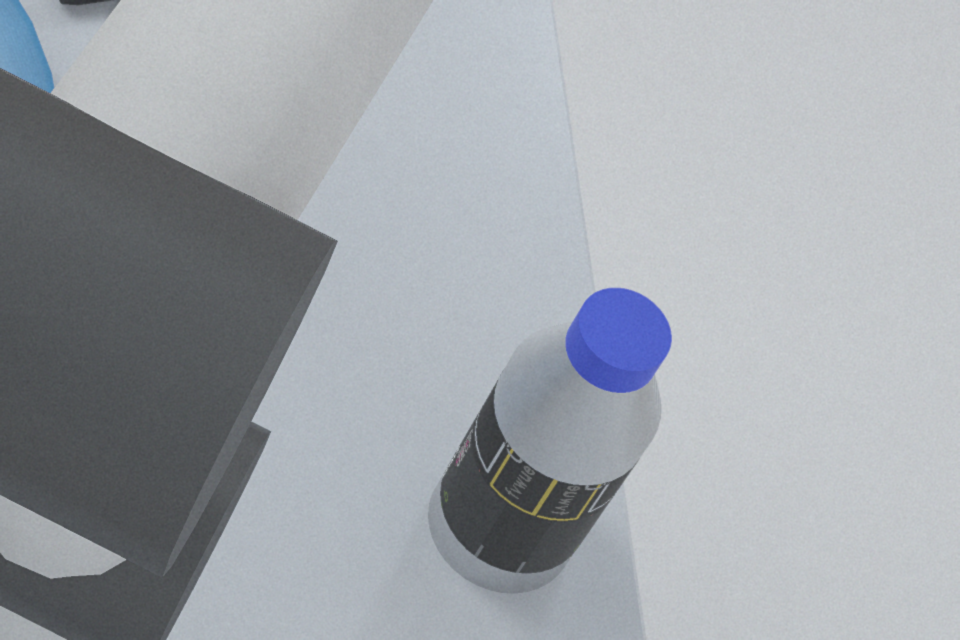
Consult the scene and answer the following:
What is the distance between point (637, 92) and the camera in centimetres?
207.1

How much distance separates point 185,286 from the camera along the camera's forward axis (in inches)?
18.16

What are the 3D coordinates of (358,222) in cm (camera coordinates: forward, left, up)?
(97.4, 4.4, 3.5)

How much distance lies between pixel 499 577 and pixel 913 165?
1.278 m

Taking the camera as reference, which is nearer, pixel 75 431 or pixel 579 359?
pixel 75 431

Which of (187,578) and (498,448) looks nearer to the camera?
(187,578)

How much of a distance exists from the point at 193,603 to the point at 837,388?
115.8cm

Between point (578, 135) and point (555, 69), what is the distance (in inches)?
39.01

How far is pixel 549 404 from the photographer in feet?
2.731

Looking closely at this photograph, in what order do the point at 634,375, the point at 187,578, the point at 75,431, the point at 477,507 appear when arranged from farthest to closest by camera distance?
1. the point at 477,507
2. the point at 634,375
3. the point at 187,578
4. the point at 75,431

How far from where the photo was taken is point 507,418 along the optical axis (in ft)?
2.773

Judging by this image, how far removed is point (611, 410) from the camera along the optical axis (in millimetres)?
829

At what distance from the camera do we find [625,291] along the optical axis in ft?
2.720

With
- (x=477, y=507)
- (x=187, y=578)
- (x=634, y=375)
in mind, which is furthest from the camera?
(x=477, y=507)

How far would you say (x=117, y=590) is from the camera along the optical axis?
0.648m

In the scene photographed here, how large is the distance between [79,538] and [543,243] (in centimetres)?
42.7

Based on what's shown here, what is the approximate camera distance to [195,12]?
0.514 m

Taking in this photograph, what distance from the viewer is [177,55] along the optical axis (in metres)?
0.504

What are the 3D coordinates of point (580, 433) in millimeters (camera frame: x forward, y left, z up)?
(832, -31, -35)

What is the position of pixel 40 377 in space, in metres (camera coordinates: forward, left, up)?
(0.459, 0.075, -0.010)

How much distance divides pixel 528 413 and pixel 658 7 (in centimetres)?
132.4

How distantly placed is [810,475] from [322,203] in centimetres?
100.5
